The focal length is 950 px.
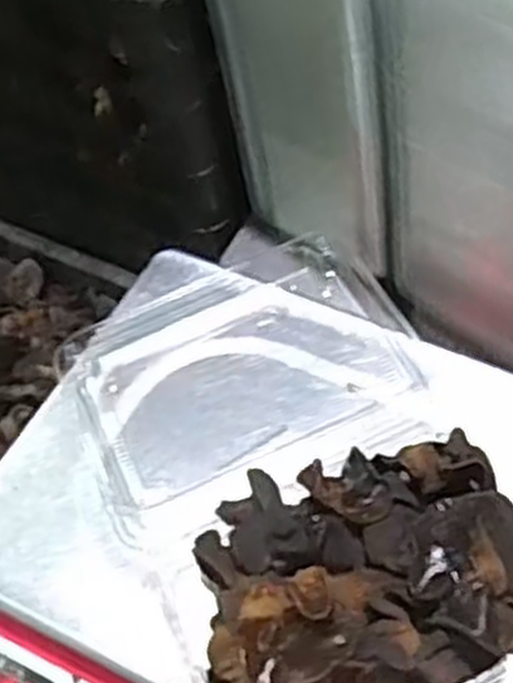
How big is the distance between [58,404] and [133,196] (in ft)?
0.934

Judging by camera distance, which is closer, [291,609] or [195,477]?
[291,609]

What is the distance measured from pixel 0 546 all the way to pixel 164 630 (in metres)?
0.095

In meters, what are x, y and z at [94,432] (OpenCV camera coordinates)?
(-0.083, 0.047, 0.505)

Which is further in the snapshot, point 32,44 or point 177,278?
point 32,44

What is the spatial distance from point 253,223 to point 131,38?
0.168 m

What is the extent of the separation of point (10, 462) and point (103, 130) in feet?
0.980

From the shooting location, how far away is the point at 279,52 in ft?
1.818

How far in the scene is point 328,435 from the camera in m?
0.493

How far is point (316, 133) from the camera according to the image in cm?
59.0

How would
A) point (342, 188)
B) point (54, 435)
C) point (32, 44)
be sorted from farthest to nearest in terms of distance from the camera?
point (32, 44) > point (342, 188) > point (54, 435)

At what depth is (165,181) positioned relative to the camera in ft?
2.366

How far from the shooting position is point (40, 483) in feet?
1.628

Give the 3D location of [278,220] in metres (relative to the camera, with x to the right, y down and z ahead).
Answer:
(0.016, -0.087, 0.686)

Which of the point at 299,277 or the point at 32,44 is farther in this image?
the point at 32,44

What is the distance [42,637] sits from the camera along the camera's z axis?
471 mm

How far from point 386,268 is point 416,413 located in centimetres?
16.9

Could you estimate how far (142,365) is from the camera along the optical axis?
1.730ft

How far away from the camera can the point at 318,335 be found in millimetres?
526

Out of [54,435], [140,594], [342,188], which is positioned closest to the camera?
[140,594]

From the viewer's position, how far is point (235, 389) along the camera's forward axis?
1.696 ft

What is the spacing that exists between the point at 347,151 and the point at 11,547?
296 millimetres

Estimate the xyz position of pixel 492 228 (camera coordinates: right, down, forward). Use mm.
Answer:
(132, -64, 526)
